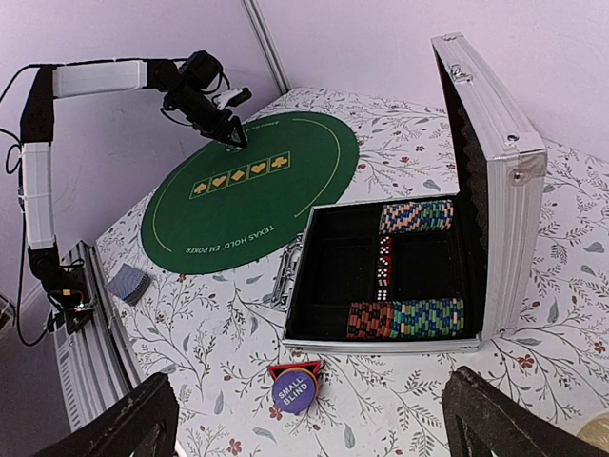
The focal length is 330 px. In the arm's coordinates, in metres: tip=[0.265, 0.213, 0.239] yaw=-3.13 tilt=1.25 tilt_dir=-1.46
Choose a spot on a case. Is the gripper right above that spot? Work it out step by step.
Case: at (491, 268)
Going straight down, the gripper lands at: (384, 450)
Gap right in the picture ~ 0.098 m
Gap up in the picture ~ 0.080 m
Picture right, in the arm's axes = (cos(yaw), sin(yaw)) = (cos(-3.13), sin(-3.13)) = (-1.000, -0.012)
Picture up, in the arm's axes = (-sin(yaw), cos(yaw)) = (0.012, -1.000)
Move = gap right * picture right + gap up * picture up = 0.098 * (-1.000, -0.012) + 0.080 * (0.012, -1.000) = (-0.097, -0.081) m
New position = tip + move = (0.265, 0.213) + (-0.097, -0.081) = (0.168, 0.132) m
Distance to move = sqrt((-0.097)**2 + (-0.081)**2) = 0.126 m
Lined up (within 0.02 m)? 0.126 >= 0.02, so no
